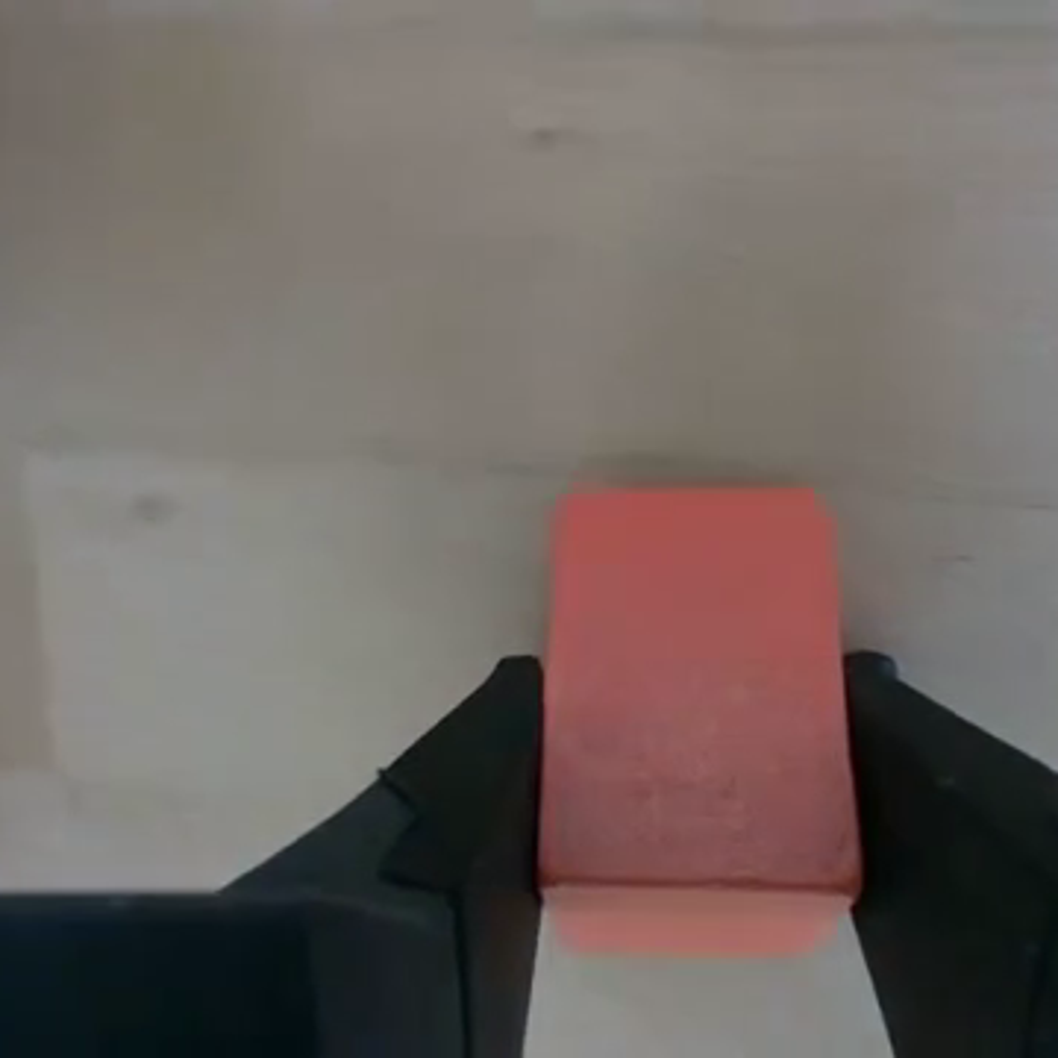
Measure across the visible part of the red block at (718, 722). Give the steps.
Real span ~ 2.8 cm
Opposite edges: (542, 722), (847, 722)
Apparent span = 847 - 542 = 305 px
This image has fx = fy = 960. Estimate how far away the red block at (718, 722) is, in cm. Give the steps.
Depth = focal length * real span / apparent span = 960 * 2.8 / 305 = 8.8 cm
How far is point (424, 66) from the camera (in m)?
0.100
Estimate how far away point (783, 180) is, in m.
0.096
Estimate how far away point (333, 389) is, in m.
0.110
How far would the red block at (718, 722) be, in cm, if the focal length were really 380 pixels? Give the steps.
Depth = focal length * real span / apparent span = 380 * 2.8 / 305 = 3.5 cm
